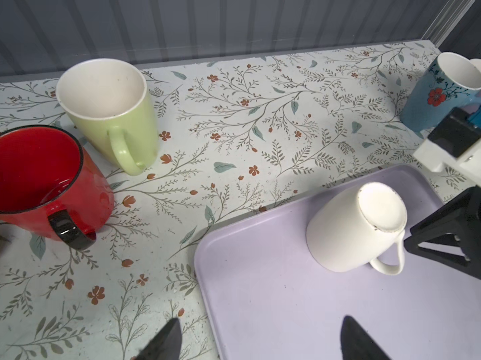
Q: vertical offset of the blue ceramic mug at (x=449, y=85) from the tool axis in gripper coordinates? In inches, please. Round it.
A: up by 3 inches
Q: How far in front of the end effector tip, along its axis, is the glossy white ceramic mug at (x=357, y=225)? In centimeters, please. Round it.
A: 12 centimeters
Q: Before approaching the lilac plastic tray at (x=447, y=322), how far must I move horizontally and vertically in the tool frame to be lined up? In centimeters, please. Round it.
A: right by 24 centimeters / down by 17 centimeters
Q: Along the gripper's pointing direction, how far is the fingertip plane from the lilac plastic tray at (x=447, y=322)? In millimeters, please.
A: 128 millimeters
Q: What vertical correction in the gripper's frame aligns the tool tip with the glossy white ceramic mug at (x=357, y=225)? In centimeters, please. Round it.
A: down by 3 centimeters
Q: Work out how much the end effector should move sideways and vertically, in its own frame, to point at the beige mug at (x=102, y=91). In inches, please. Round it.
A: left by 7 inches / up by 3 inches
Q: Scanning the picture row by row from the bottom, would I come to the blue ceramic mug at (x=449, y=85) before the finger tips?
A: no
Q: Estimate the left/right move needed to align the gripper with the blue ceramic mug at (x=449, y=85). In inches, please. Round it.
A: right by 12 inches
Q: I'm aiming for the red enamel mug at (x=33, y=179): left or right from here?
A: left
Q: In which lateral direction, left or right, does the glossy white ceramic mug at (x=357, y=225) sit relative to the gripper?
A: right
